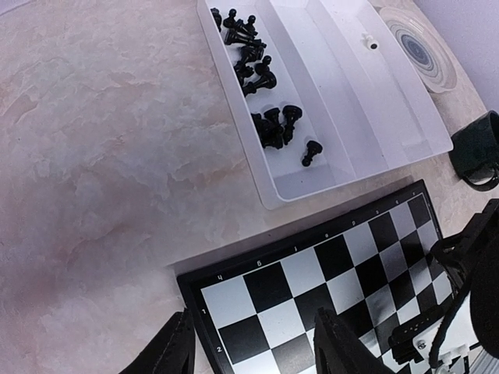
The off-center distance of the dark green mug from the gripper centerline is 30.6 cm right.
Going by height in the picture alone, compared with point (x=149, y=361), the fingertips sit higher.
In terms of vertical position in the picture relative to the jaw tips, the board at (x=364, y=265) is further up.
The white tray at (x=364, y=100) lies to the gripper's right.
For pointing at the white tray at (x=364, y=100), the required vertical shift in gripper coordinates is up.
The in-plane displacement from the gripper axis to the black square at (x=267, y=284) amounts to 1.3 cm right and 6.7 cm down.
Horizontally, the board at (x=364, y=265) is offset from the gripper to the right.
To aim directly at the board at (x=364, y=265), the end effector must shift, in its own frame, down.
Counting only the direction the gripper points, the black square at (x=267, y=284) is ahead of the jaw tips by 8.5 cm.
